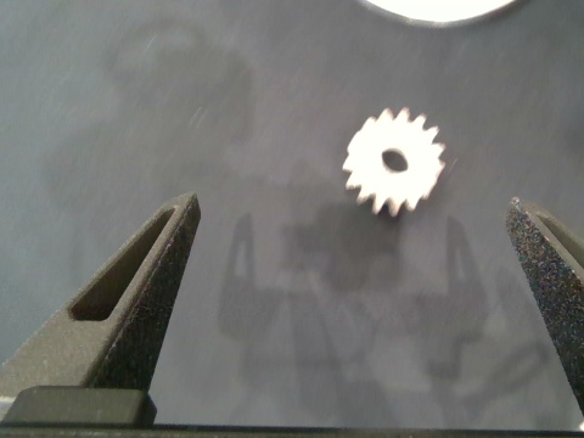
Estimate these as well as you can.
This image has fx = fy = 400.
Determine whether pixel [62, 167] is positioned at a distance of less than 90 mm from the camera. no
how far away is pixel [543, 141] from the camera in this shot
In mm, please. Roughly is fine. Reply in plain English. Pixel [543, 141] appears at a camera distance of 194 mm.
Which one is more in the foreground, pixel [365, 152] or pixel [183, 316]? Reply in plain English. In the comparison between pixel [365, 152] and pixel [183, 316], the closer to the camera is pixel [365, 152].
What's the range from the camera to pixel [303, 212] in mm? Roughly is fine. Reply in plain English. From the viewpoint of this photo, pixel [303, 212] is 201 mm away.
